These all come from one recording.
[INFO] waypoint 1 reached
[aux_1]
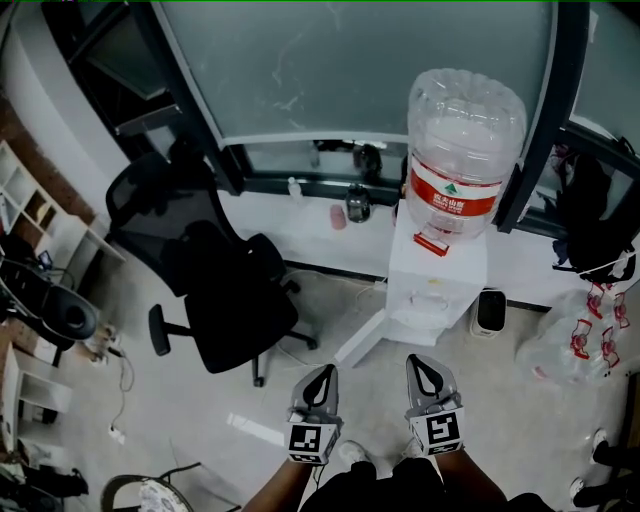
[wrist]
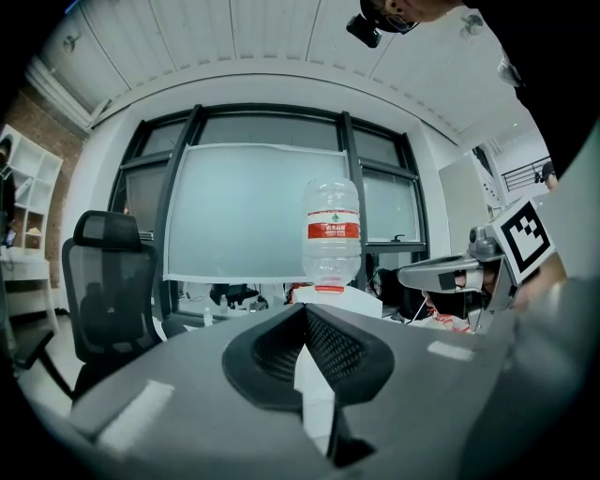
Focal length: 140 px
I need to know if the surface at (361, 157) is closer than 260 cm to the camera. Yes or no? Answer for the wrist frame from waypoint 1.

yes

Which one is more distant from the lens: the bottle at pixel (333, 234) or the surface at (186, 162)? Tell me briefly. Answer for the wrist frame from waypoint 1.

Probably the surface at (186, 162).

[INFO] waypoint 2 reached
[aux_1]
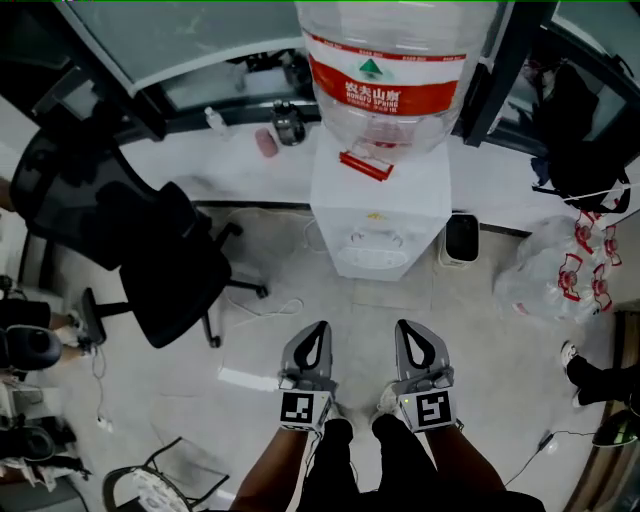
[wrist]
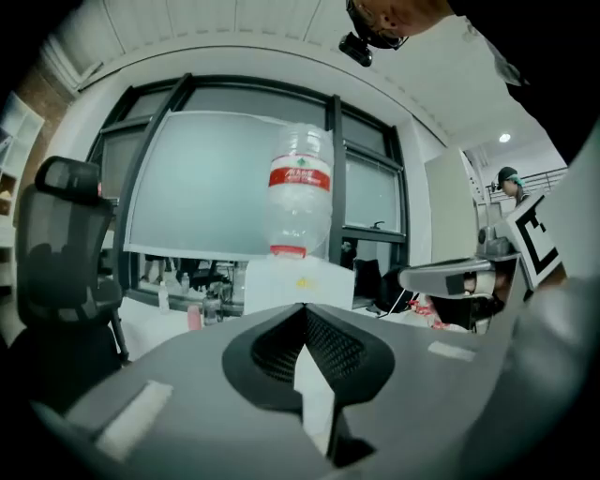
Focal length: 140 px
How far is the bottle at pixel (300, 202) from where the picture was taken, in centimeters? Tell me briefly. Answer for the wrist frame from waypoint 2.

38.5 cm from the camera.

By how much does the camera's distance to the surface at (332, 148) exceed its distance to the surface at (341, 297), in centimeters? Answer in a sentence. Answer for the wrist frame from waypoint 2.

It's 10.0 cm farther away.

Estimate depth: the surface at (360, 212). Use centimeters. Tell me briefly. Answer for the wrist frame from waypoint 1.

Close to 112.5 cm.

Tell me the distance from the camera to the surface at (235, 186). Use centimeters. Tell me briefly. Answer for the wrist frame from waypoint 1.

Roughly 105.2 cm.

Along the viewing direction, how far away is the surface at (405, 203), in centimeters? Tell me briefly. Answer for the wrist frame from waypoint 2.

Estimated at 130.8 cm.

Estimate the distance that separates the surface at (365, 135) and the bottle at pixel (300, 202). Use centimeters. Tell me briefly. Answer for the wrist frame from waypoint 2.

Around 164.7 cm.

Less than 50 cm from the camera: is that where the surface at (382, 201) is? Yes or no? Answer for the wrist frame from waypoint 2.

no

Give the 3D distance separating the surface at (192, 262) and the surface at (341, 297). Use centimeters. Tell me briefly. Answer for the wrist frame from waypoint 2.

Just about 100.9 cm.

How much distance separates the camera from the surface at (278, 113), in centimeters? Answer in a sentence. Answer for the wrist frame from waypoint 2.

It's 110.1 cm away.

